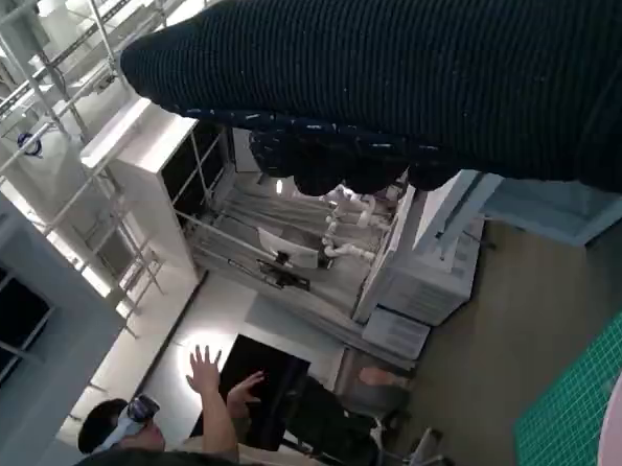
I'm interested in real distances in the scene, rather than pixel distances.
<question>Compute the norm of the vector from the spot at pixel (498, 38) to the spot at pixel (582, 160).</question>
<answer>2.3 cm.</answer>
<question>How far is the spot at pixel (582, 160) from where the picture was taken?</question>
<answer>6.4 cm.</answer>
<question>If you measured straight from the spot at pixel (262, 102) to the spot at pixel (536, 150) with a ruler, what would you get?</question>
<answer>5.0 cm.</answer>
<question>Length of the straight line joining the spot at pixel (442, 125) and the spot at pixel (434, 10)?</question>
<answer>1.8 cm.</answer>
